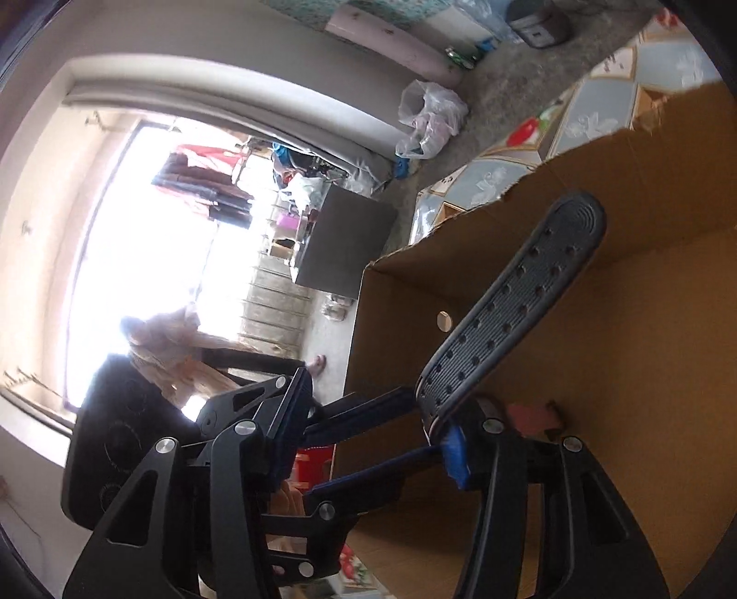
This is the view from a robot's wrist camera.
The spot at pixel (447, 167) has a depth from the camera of 3.9 feet.
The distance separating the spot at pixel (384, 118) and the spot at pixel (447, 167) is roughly 1.6 feet.
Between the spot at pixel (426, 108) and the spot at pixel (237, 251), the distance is 6.3 feet.
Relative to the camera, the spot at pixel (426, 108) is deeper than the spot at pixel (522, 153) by 3.0 feet.
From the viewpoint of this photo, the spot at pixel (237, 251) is 7.5 feet away.
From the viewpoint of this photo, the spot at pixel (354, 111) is 4.2 feet away.
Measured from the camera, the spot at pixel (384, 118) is 4.4 feet away.
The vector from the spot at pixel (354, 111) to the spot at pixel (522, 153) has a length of 4.6 feet.
